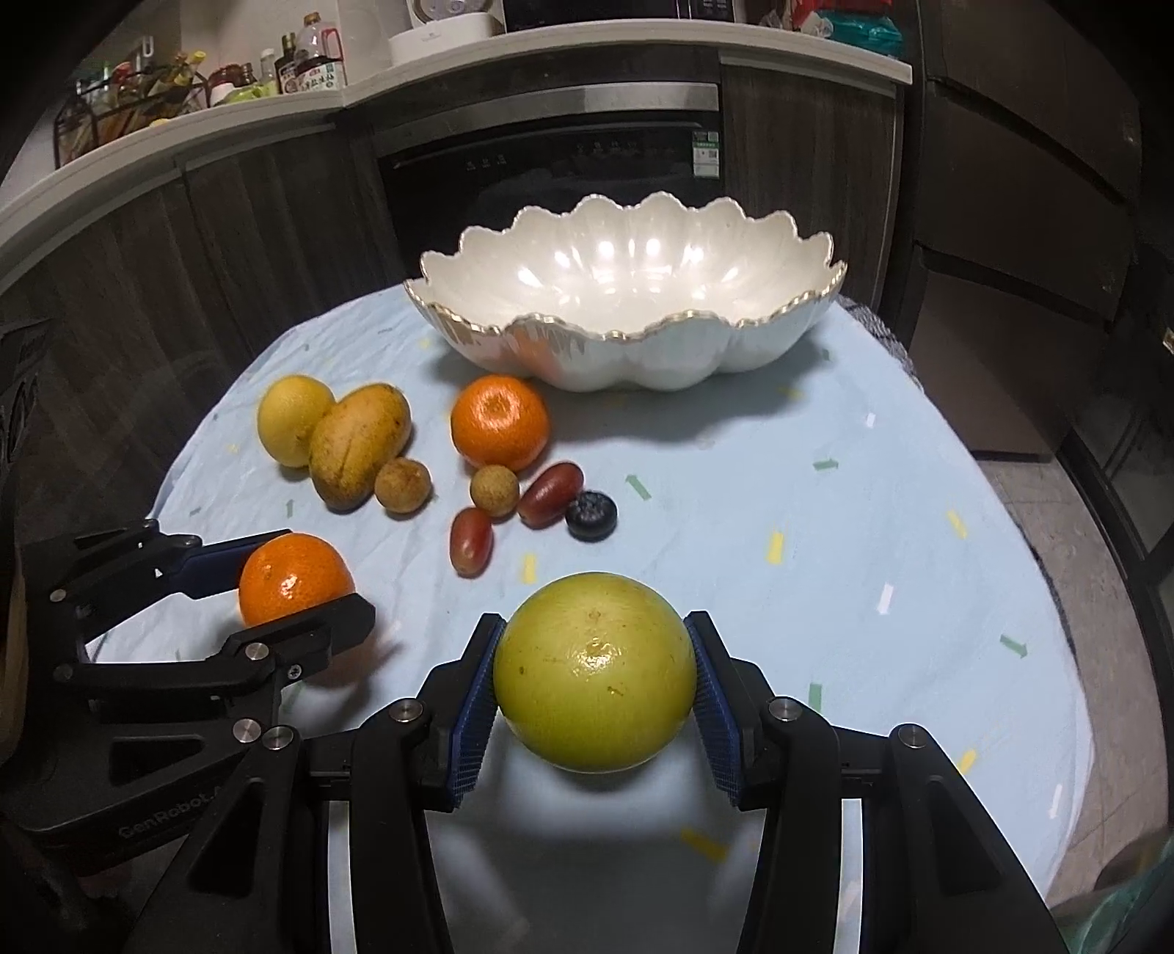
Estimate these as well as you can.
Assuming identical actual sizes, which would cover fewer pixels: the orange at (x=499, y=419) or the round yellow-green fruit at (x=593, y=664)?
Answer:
the orange
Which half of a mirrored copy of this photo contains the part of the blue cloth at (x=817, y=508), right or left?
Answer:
left
